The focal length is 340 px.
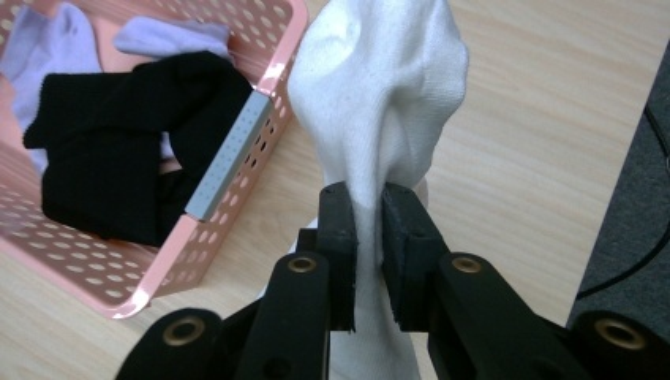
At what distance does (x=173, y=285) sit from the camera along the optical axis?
8.71 inches

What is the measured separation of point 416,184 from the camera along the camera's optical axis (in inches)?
5.36

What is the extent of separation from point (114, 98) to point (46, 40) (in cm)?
12.8

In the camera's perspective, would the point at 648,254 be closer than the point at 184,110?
No

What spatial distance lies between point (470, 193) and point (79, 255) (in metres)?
0.270

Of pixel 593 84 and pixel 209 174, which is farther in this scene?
pixel 593 84

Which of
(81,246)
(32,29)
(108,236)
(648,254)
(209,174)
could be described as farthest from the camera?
(648,254)

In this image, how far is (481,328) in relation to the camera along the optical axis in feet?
0.175

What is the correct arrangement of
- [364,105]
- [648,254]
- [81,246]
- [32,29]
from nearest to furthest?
[364,105], [81,246], [32,29], [648,254]

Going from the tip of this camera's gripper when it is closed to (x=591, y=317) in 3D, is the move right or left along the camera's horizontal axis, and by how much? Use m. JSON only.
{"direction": "right", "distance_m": 0.035}

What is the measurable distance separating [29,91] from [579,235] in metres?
0.462

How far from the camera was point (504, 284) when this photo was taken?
6.5 cm

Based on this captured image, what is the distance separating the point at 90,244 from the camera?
0.242 metres

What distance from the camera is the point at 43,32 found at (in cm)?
31.3

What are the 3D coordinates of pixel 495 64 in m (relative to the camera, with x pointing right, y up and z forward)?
(0.129, 0.100, 0.273)

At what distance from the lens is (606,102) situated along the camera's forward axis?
258mm

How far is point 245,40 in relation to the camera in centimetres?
27.8

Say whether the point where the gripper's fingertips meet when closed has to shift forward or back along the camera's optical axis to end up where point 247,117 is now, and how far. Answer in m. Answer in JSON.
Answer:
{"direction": "forward", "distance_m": 0.080}

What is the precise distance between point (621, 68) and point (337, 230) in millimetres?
304

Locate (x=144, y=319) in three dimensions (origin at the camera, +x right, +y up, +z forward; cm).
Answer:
(-14.4, -9.8, 25.9)

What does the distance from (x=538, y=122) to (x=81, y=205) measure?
345 millimetres

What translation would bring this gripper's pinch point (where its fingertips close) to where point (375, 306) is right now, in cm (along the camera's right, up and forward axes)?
(0.3, -2.6, -1.6)

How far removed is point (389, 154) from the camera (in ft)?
0.329

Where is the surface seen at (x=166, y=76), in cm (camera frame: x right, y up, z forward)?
(-12.9, 8.7, 26.3)

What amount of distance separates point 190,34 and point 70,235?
17.5 centimetres

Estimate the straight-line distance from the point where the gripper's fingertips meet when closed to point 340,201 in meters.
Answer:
0.023
